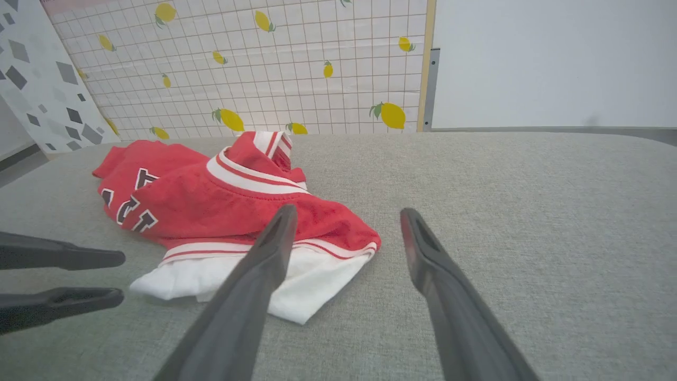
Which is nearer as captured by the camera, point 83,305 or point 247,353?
point 247,353

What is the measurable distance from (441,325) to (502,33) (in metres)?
1.073

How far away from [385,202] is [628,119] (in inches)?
49.92

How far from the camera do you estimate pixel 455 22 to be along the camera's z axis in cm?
84.2

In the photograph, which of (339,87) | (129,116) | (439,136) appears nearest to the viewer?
(439,136)

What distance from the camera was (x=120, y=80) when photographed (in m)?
0.937

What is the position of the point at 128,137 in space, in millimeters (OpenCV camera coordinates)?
(-902, -226, 1094)

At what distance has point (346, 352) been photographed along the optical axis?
0.151 meters

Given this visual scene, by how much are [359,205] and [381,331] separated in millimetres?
117

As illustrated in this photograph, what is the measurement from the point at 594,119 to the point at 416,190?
114.9 cm

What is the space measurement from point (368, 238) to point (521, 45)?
102.2 centimetres

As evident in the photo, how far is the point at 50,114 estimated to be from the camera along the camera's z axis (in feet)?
3.557

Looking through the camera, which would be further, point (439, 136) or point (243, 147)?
point (439, 136)

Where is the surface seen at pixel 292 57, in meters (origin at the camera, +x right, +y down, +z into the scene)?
(-0.144, -0.412, 0.806)

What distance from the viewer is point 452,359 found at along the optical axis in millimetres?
63

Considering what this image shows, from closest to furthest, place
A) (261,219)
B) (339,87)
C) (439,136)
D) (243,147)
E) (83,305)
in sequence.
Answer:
(83,305) < (261,219) < (243,147) < (439,136) < (339,87)

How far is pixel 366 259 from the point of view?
17.8cm

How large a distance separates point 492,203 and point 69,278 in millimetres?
371

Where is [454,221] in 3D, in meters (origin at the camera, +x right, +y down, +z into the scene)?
(0.098, 0.027, 0.222)

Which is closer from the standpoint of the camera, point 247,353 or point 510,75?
point 247,353

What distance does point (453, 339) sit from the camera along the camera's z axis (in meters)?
0.064

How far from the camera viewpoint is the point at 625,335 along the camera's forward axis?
0.459ft

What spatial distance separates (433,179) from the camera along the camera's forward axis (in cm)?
27.6
